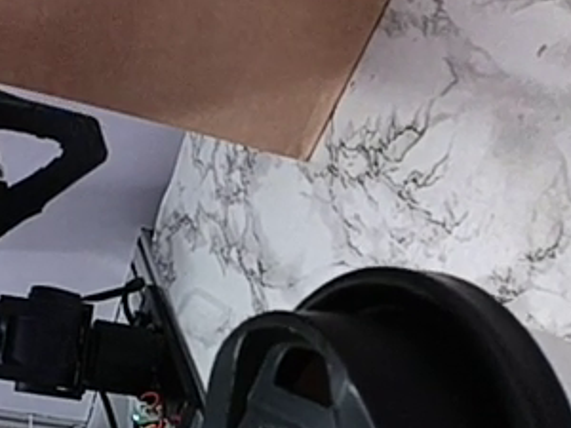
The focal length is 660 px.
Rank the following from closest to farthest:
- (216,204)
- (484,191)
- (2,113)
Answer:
(2,113)
(484,191)
(216,204)

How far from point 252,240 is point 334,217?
107mm

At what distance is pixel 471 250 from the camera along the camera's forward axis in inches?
9.84

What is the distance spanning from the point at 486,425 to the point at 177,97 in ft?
0.980

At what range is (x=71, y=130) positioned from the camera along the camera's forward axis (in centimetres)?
20.0

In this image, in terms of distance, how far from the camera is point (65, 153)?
0.204m

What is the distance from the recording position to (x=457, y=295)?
9.0 centimetres

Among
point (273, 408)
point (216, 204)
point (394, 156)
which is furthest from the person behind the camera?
point (216, 204)

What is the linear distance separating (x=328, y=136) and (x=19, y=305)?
0.277 metres

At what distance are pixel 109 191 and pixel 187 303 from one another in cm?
22.4

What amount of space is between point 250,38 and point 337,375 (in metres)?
0.284

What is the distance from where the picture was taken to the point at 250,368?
110mm

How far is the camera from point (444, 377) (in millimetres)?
83

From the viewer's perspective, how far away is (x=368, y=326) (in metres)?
0.093

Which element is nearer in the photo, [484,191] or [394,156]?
[484,191]

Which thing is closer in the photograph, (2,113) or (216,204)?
(2,113)

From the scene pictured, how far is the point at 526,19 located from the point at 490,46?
22 mm

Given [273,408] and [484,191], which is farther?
[484,191]

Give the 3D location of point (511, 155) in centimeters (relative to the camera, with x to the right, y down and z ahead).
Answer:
(8.6, -2.4, 24.2)

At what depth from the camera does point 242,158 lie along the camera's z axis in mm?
503

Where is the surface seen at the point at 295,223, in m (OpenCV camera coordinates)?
(0.006, 0.006, 0.392)

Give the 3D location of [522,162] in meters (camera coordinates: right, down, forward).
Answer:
(0.088, -0.020, 0.235)

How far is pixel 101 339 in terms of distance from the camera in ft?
1.699
